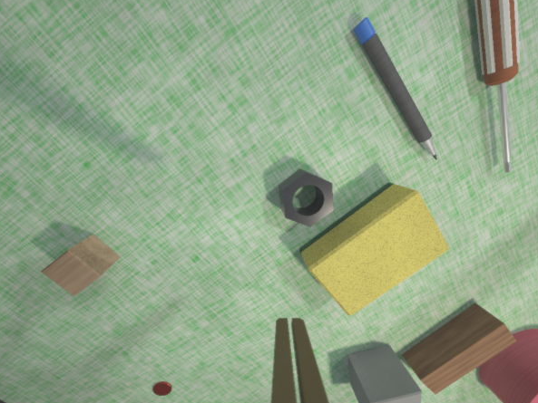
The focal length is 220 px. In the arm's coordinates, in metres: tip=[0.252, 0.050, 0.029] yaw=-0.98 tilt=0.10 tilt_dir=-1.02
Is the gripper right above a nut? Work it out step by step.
Nut: at (313, 208)
Where the gripper would land: (266, 225)
Offset right in the image: about 0.038 m
Offset up in the image: about 0.018 m
Image right, in the arm's axes = (cos(yaw), sin(yaw)) = (cos(-0.98), sin(-0.98)) = (0.557, -0.830)
Image up, in the arm's axes = (-sin(yaw), cos(yaw)) = (0.830, 0.557)
Move = offset right * image right + offset up * image up = 0.038 * (0.557, -0.830) + 0.018 * (0.830, 0.557) = (0.036, -0.022) m
New position = tip + move = (0.252, 0.050) + (0.036, -0.022) = (0.288, 0.028) m
Distance to move = sqrt(0.036^2 + (-0.022)^2) = 0.042 m
Lined up (within 0.02 m)? 0.042 >= 0.02, so no
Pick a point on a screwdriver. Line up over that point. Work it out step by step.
Screwdriver: at (499, 50)
Where the gripper would land: (266, 225)
Offset right in the image: about 0.163 m
Offset up in the image: about 0.132 m
Image right, in the arm's axes = (cos(yaw), sin(yaw)) = (cos(-0.98), sin(-0.98)) = (0.557, -0.830)
Image up, in the arm's axes = (-sin(yaw), cos(yaw)) = (0.830, 0.557)
Move = offset right * image right + offset up * image up = 0.163 * (0.557, -0.830) + 0.132 * (0.830, 0.557) = (0.200, -0.062) m
New position = tip + move = (0.252, 0.050) + (0.200, -0.062) = (0.452, -0.012) m
Distance to move = sqrt(0.200^2 + (-0.062)^2) = 0.209 m
Lined up before moving (within 0.02 m)? 0.209 >= 0.02, so no
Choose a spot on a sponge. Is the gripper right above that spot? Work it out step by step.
Sponge: at (374, 246)
Where the gripper would land: (266, 225)
Offset right in the image: about 0.081 m
Offset up in the image: about -0.007 m
Image right, in the arm's axes = (cos(yaw), sin(yaw)) = (cos(-0.98), sin(-0.98)) = (0.557, -0.830)
Image up, in the arm's axes = (-sin(yaw), cos(yaw)) = (0.830, 0.557)
Move = offset right * image right + offset up * image up = 0.081 * (0.557, -0.830) + (-0.007) * (0.830, 0.557) = (0.039, -0.071) m
New position = tip + move = (0.252, 0.050) + (0.039, -0.071) = (0.291, -0.021) m
Distance to move = sqrt(0.039^2 + (-0.071)^2) = 0.081 m
Lined up (within 0.02 m)? 0.081 >= 0.02, so no
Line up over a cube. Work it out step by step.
Cube: at (81, 264)
Where the gripper would land: (266, 225)
Offset right in the image: about -0.136 m
Offset up in the image: about -0.012 m
Image right, in the arm's axes = (cos(yaw), sin(yaw)) = (cos(-0.98), sin(-0.98)) = (0.557, -0.830)
Image up, in the arm's axes = (-sin(yaw), cos(yaw)) = (0.830, 0.557)
Move = offset right * image right + offset up * image up = -0.136 * (0.557, -0.830) + (-0.012) * (0.830, 0.557) = (-0.086, 0.106) m
New position = tip + move = (0.252, 0.050) + (-0.086, 0.106) = (0.166, 0.156) m
Distance to move = sqrt((-0.086)^2 + 0.106^2) = 0.136 m
Lined up before moving (within 0.02 m)? 0.136 >= 0.02, so no
